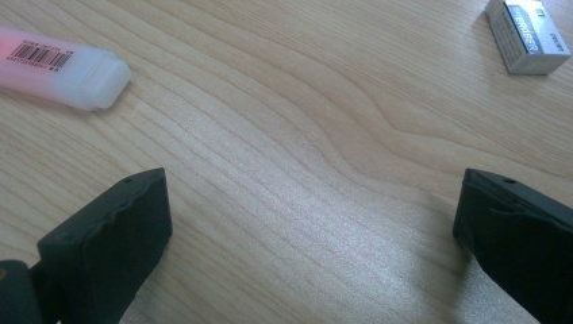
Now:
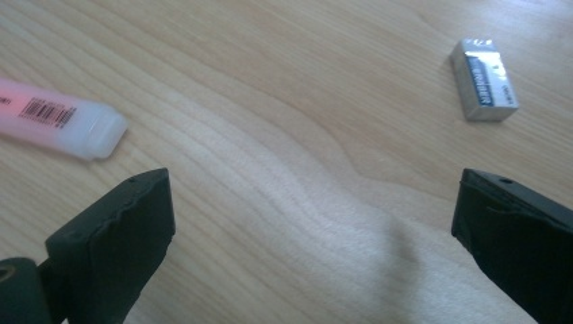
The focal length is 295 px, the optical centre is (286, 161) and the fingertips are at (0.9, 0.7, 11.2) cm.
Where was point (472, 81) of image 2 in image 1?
[515, 29]
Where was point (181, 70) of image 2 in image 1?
[191, 24]
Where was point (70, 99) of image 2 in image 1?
[67, 43]
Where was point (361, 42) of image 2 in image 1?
out of view
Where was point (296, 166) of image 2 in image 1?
[322, 119]
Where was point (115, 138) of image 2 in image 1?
[117, 87]
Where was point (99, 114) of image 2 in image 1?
[99, 58]
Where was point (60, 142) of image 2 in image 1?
[53, 89]
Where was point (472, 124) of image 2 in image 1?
[515, 78]
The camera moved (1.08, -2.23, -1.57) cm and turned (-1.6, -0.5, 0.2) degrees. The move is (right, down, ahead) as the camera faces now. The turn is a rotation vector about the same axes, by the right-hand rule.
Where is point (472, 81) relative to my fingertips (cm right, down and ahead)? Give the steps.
Match in image 1: (515, 29)
Lens distortion: small
Without the rotation = (515, 29) rotated by (1.6, 0.5, -0.2) degrees = (522, 17)
Parallax in y = 17 − 81 = -64 px
Pixels from centre = 17 − 161 = -144 px
Depth = (focal length × move down − pixels from centre × move ahead) / parallax = (295 × (-2.23) − (-144) × (-1.57)) / (-64) = (-657.85 − 226.08) / (-64) = -883.93 / (-64) = 13.8 cm
Right of the camera = (x − centre x) × depth / focal length = (472 − 286) × 13.8 / 295 = 8.7 cm
Down from the camera = (y − centre y) × depth / focal length = (81 − 161) × 13.8 / 295 = -3.7 cm
Offset = (right, down, depth) − fingertips = (8.7, -3.7, 13.8) − (0.9, 0.7, 11.2) = (7.8, -4.4, 2.6) cm
Would the fingertips close on that exact spot? no
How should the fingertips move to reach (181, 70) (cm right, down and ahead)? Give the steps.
Match in image 1: (191, 24)
Lens distortion: small
Without the rotation = (191, 24) rotated by (1.6, 0.5, -0.2) degrees = (192, 15)
Parallax in y = 15 − 70 = -55 px
Pixels from centre = 15 − 161 = -146 px
Depth = (focal length × move down − pixels from centre × move ahead) / parallax = (295 × (-2.23) − (-146) × (-1.57)) / (-55) = (-657.85 − 229.22) / (-55) = -887.07 / (-55) = 16.1 cm
Right of the camera = (x − centre x) × depth / focal length = (181 − 286) × 16.1 / 295 = -5.7 cm
Down from the camera = (y − centre y) × depth / focal length = (70 − 161) × 16.1 / 295 = -5.0 cm
Offset = (right, down, depth) − fingertips = (-5.7, -5.0, 16.1) − (0.9, 0.7, 11.2) = (-6.6, -5.7, 4.9) cm
Would the fingertips close on that exact spot? no
